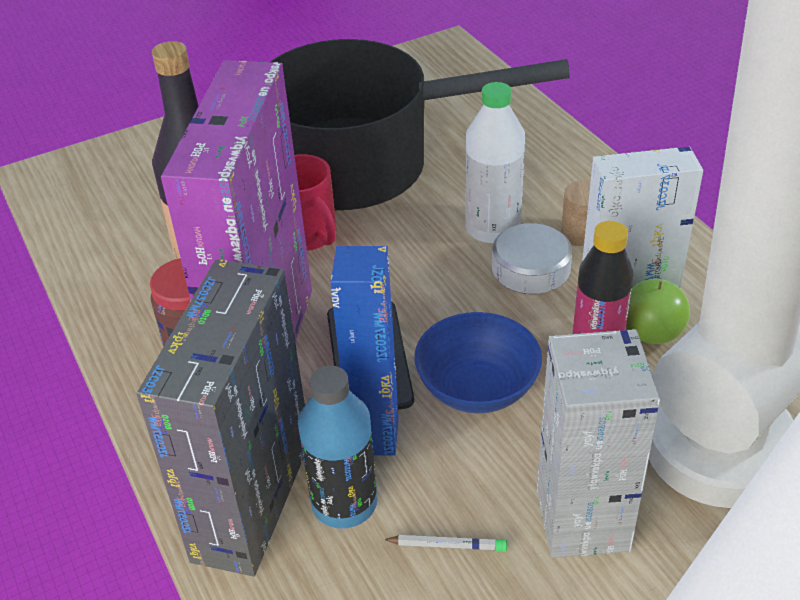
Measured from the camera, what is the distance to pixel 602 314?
97.8 centimetres

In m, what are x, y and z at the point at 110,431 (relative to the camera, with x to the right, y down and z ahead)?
(-0.276, 0.125, 1.000)

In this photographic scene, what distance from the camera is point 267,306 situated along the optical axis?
0.808m

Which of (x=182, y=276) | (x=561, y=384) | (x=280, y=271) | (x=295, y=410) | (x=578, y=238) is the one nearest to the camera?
(x=561, y=384)

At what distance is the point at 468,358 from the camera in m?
1.042

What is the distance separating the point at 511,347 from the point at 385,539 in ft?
0.795

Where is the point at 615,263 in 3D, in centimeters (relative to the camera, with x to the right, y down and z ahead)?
(19.5, -3.3, 94.7)

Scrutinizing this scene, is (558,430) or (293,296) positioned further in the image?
(293,296)

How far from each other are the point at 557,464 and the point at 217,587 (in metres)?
0.302

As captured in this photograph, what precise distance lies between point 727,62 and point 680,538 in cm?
240.0

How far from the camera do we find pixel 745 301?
78.6cm

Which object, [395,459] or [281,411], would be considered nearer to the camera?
[281,411]

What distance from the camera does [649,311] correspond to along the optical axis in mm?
1016

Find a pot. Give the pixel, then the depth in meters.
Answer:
(370, 95), 1.344 meters

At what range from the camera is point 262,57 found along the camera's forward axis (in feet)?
10.272

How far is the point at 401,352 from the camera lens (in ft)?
3.442

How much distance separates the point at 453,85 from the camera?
47.56 inches

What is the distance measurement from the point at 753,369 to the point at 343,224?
0.542 m
